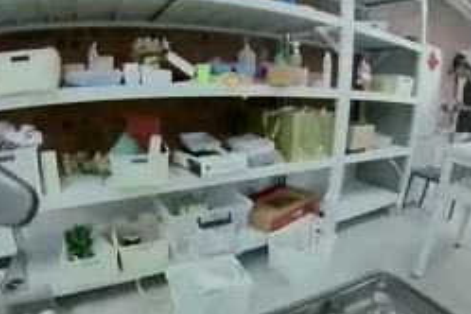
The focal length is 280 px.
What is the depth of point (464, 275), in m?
1.42
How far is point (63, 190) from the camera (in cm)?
116.4
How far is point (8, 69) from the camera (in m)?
0.83
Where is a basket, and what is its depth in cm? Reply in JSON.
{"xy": [218, 305], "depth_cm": 116.7}
